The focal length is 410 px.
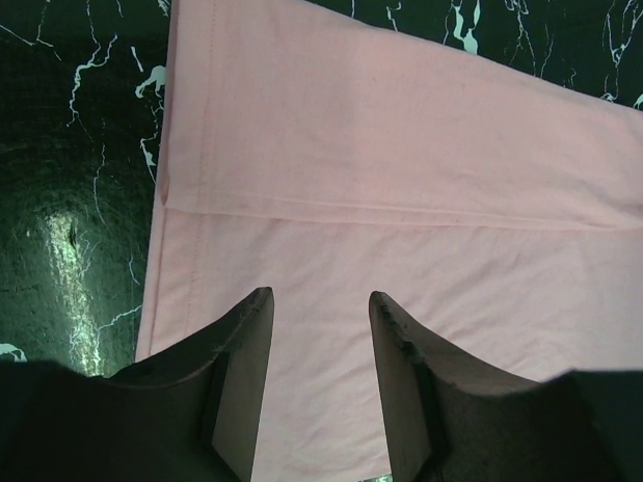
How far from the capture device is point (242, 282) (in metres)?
0.24

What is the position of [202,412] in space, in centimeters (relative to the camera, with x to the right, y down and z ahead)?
(-2.0, 2.9, 6.7)

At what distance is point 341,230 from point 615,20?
273 millimetres

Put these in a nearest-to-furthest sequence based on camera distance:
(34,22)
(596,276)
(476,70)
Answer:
(34,22)
(476,70)
(596,276)

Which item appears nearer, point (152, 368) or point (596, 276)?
point (152, 368)

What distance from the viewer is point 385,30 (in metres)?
0.24

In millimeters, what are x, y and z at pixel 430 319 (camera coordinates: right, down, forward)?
(82, 59, 303)

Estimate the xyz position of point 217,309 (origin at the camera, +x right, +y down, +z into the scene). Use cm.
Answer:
(-6.1, 4.0, 24.0)

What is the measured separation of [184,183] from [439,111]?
16.9 centimetres

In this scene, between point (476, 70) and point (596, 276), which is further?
point (596, 276)

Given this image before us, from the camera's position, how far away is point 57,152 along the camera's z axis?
0.19m

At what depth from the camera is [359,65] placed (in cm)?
23.8

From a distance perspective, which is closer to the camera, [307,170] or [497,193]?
[307,170]

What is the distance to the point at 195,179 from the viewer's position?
0.707 ft

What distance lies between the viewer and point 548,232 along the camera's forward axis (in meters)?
0.33

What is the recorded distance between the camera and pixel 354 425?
30.0 centimetres

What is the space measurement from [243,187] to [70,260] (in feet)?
0.31

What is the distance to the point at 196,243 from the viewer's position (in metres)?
0.23

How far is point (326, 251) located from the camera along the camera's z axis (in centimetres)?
25.9

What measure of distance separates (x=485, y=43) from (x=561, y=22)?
0.07 metres

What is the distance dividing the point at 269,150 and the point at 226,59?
0.05 m

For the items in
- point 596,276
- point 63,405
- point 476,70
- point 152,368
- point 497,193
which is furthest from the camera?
point 596,276

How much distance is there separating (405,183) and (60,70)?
7.79 inches
